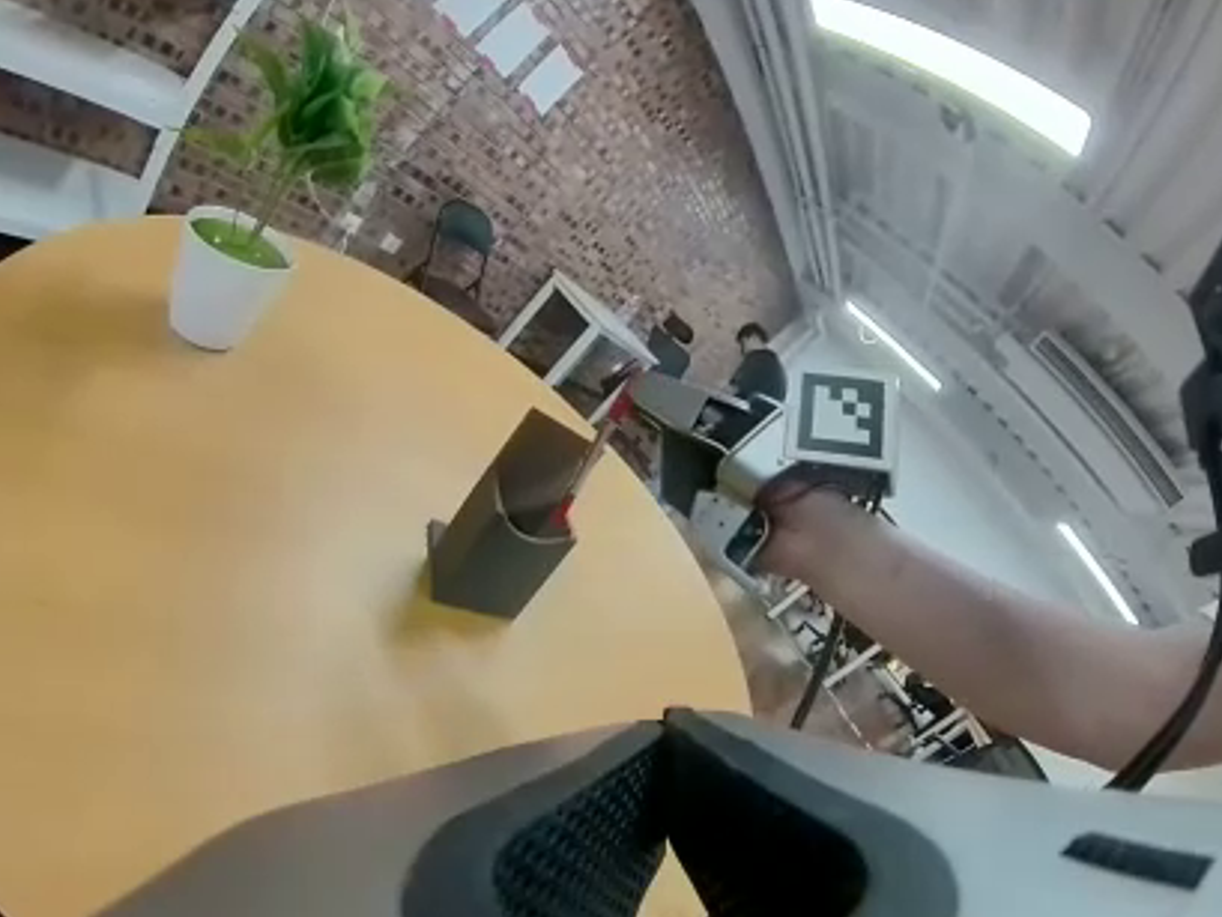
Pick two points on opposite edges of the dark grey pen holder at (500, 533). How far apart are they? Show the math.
True size: about 17.6 cm
Edge pixels: (447, 601), (585, 440)
Apparent size = sqrt((585 - 447)^2 + (601 - 440)^2) = 212 px
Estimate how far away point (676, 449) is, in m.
0.317
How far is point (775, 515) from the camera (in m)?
0.270
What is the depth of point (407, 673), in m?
0.273
